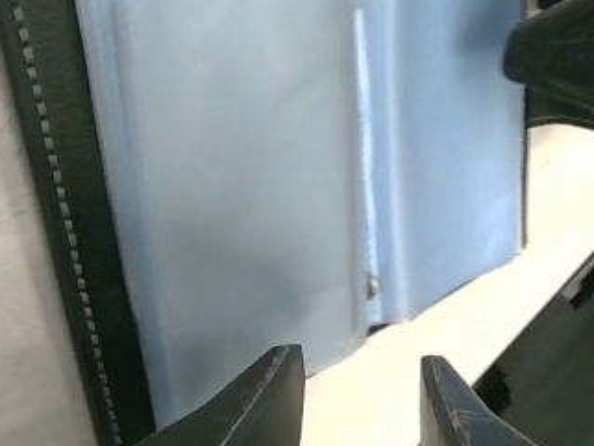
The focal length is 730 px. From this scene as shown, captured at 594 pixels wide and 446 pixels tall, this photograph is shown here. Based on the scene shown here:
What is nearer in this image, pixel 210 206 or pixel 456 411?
pixel 456 411

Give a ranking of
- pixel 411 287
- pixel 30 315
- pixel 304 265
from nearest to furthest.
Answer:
pixel 30 315
pixel 304 265
pixel 411 287

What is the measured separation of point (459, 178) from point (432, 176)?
0.013m

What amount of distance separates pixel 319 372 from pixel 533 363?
0.128 meters

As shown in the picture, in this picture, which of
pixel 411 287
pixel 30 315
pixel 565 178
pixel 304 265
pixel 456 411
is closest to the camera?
pixel 456 411

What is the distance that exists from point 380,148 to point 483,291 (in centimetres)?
8.5

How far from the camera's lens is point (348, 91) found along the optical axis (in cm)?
17.1

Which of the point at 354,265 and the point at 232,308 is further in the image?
the point at 354,265

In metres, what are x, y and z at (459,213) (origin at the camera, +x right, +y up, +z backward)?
(0.048, 0.003, -0.210)

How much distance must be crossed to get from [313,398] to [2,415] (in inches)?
3.22

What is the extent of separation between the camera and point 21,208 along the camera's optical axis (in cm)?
13.5

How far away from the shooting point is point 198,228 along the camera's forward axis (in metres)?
0.149

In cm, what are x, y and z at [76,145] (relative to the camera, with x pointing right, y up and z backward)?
(-3.8, 1.3, -13.4)

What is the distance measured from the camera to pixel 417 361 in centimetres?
22.4

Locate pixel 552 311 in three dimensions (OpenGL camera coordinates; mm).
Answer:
(105, -36, -287)

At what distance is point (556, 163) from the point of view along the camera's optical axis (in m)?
0.263

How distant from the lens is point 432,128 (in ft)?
0.638

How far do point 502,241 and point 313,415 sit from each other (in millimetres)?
83

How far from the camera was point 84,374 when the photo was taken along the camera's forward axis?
5.74 inches

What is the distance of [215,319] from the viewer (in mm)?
155

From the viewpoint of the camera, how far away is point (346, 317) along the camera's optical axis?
0.608 feet

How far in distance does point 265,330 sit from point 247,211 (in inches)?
1.11

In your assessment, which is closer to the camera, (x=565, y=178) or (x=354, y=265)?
(x=354, y=265)
